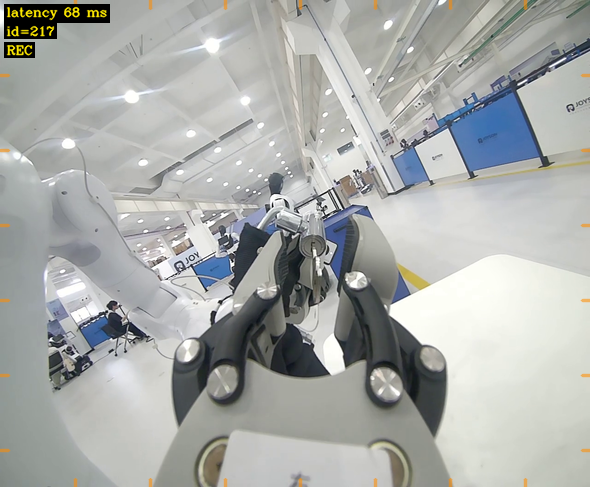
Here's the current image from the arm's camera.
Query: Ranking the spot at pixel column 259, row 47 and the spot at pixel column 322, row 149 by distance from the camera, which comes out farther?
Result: The spot at pixel column 322, row 149.
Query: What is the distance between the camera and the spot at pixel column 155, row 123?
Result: About 4.04 metres.
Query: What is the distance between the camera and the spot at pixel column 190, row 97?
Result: About 3.96 metres.
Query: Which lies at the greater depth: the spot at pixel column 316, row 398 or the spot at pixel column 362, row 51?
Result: The spot at pixel column 362, row 51.
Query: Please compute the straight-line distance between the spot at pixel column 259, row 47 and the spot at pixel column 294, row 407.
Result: About 4.97 metres.
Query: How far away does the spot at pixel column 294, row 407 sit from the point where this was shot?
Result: About 0.05 metres.
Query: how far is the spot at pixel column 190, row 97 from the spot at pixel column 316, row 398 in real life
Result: About 4.95 metres.
